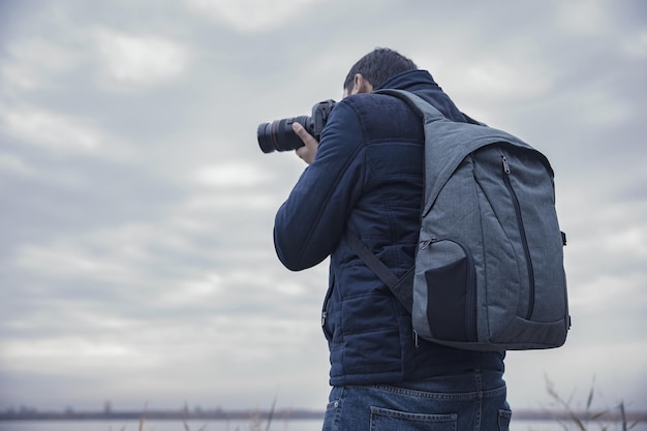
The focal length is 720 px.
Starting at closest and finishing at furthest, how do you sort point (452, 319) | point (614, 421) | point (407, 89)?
1. point (452, 319)
2. point (407, 89)
3. point (614, 421)

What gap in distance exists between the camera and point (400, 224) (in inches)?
70.2

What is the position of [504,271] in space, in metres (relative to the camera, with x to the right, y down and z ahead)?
(0.42, 0.13, 1.66)

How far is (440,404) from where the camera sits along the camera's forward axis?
1.73 metres

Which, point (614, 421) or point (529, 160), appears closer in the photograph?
point (529, 160)

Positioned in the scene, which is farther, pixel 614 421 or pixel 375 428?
pixel 614 421

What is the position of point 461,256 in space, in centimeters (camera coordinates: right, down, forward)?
(32, 9, 165)

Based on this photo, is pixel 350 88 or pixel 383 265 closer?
pixel 383 265

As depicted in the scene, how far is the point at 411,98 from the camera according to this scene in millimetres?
1929

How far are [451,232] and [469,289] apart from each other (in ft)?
0.47

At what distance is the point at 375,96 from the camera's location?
192cm

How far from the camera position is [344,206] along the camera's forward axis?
1.81m

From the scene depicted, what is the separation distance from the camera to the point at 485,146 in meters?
1.79

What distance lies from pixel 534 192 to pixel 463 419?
1.95 ft

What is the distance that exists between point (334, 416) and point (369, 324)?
0.80 feet

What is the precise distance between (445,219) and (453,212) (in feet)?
0.08

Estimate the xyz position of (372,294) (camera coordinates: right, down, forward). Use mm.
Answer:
(117, 188, 1724)

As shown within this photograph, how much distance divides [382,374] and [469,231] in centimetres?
39

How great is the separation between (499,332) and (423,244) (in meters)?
0.26

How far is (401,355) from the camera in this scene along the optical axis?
1.70m

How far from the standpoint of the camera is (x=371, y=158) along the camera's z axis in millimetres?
1827

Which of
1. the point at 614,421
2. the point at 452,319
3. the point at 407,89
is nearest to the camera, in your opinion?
the point at 452,319

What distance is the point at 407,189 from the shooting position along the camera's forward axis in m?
1.83
